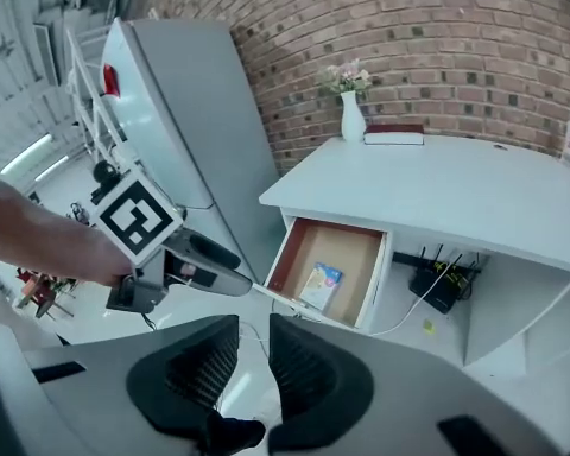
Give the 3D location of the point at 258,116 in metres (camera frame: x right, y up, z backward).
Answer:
(-0.136, 0.641, -0.923)

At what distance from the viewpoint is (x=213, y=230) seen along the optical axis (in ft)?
2.99

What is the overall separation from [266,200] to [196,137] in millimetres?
449

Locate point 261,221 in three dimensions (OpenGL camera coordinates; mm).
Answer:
(-144, 41, -1117)

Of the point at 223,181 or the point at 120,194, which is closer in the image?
the point at 120,194

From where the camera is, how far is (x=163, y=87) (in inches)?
18.60

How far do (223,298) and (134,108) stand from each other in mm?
1290

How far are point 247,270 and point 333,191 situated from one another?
79.6 cm

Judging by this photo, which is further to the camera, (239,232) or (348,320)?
(239,232)

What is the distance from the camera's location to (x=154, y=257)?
14.8 centimetres

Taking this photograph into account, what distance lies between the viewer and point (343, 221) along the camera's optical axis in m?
0.50

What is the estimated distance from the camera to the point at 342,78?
23.36 inches

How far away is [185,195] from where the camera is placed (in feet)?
2.63

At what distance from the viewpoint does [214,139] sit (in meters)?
0.72

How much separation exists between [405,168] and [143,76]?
0.94m

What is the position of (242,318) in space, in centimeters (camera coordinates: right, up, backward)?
(-26.1, -60.1, -108.6)

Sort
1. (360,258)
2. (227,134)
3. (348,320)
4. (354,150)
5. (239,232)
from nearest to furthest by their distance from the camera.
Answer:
(348,320)
(360,258)
(354,150)
(227,134)
(239,232)

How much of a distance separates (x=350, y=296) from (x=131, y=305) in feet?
1.86

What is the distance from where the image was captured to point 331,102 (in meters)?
0.79

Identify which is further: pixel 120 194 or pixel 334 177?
pixel 334 177

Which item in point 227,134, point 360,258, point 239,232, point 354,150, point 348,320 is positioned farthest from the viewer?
point 239,232

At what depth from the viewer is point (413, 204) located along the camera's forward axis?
0.36m

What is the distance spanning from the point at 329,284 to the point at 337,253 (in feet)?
0.38
